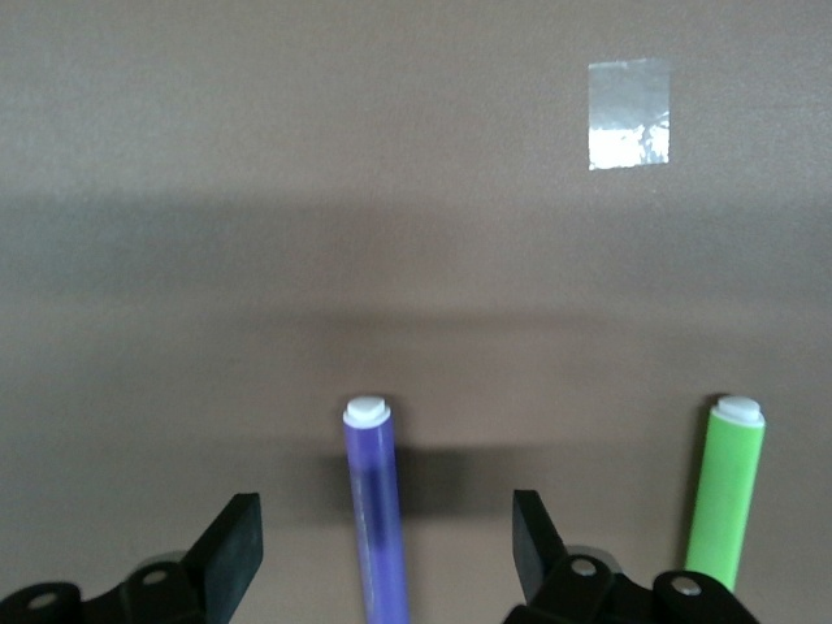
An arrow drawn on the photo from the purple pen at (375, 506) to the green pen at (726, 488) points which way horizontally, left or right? right
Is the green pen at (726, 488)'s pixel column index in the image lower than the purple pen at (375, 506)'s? no
